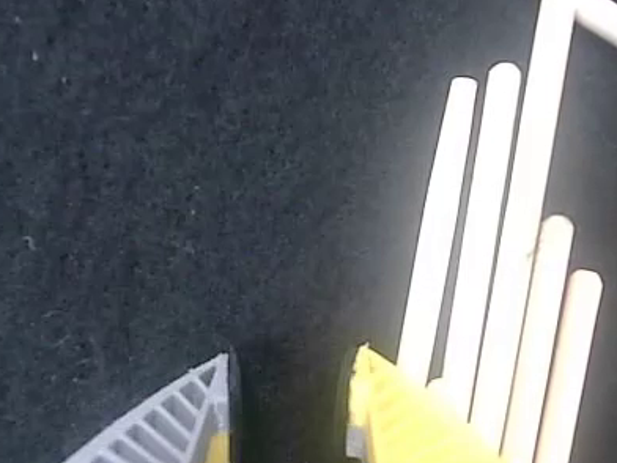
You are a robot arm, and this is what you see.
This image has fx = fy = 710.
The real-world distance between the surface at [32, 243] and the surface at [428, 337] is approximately 7.0 cm.
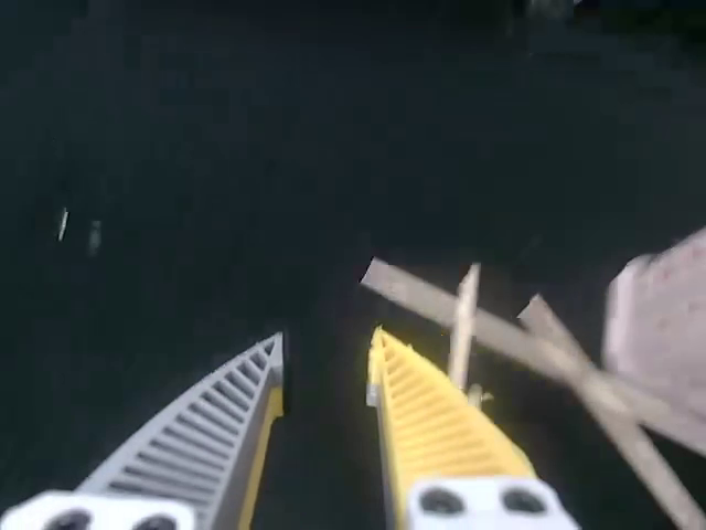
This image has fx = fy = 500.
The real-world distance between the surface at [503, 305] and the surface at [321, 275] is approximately 8.8 cm.
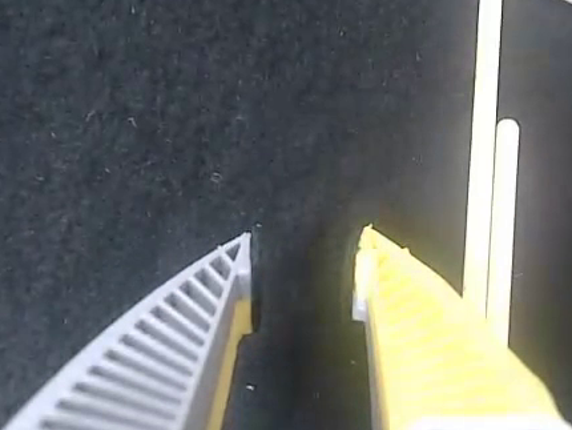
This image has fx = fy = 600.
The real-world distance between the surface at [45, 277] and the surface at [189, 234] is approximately 3.5 cm.
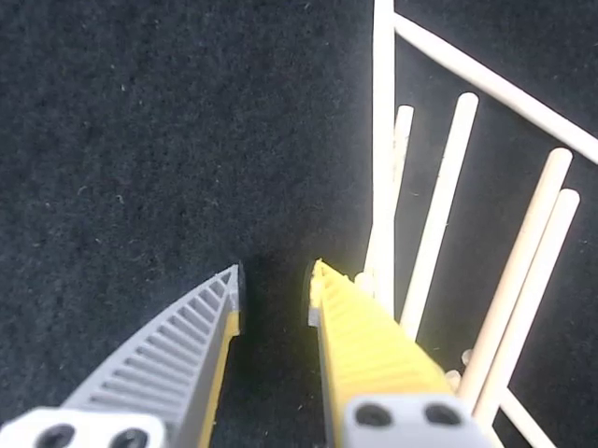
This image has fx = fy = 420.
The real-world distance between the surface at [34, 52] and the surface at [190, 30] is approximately 4.3 cm.
